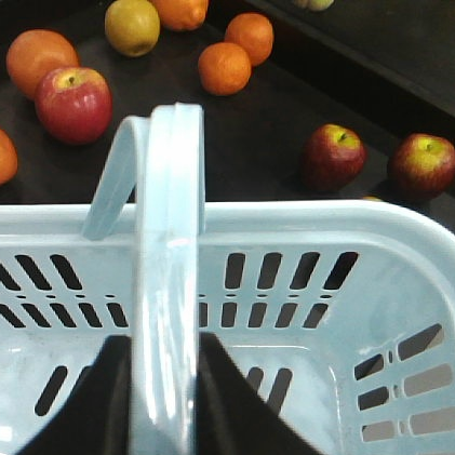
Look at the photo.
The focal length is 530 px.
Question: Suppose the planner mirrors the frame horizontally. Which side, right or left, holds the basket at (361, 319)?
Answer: left

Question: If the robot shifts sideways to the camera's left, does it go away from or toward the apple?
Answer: toward

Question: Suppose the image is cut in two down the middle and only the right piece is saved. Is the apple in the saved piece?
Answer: no

